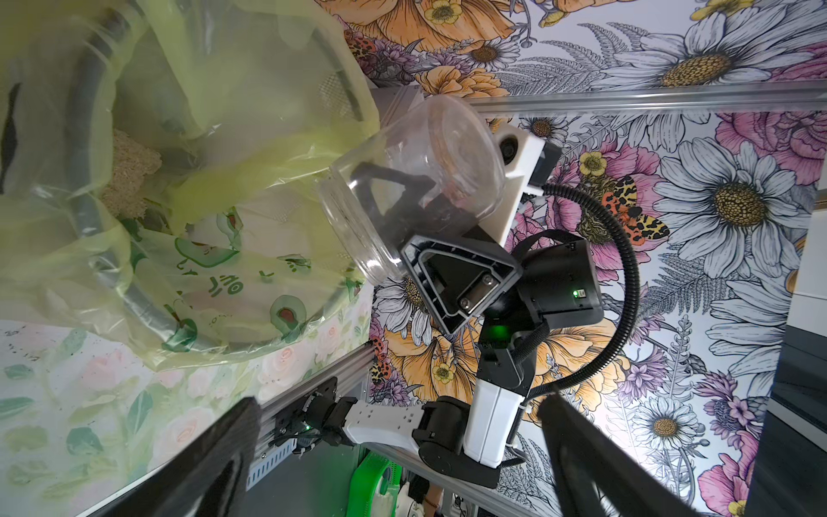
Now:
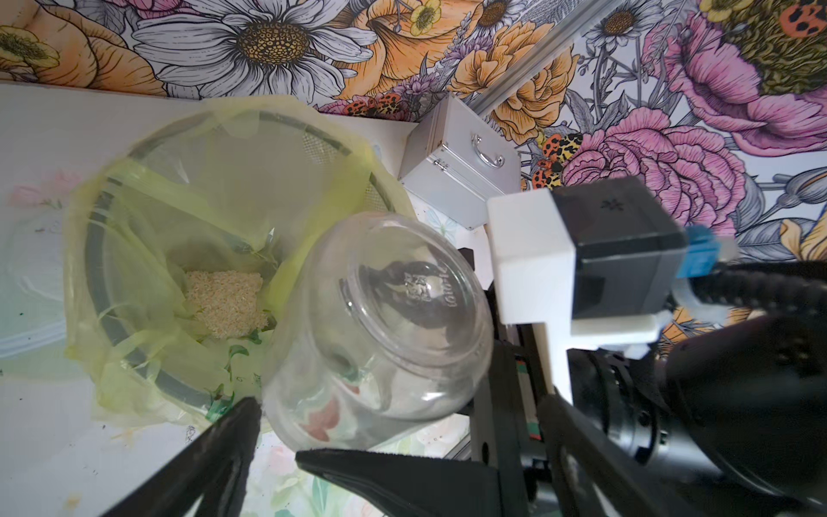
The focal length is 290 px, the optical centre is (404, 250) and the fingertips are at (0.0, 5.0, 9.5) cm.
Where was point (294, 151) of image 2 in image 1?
[310, 80]
